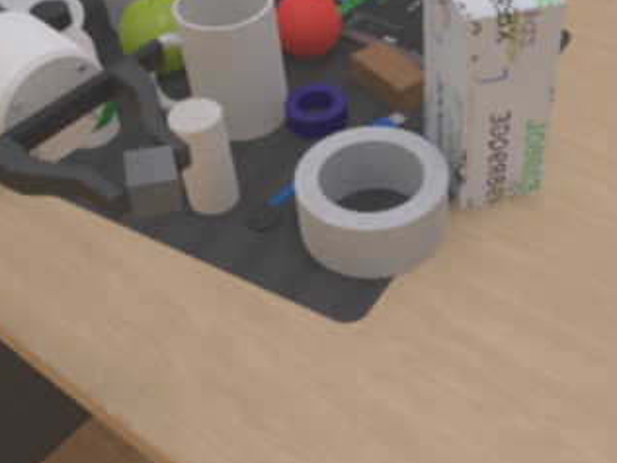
Query: The block at 153,180 is it farther from camera than the spot at pixel 420,210? Answer yes or no.
Result: No.
Query: Work out how far the spot at pixel 116,450 is from the camera's viewpoint. (Unit: cm) Reply in plain English.
Result: 159.5cm or so.
Query: Where along the depth axis is the spot at pixel 114,331, counting from the camera? (Unit: cm) Reply in plain English.
Result: I'd say 59.8cm.
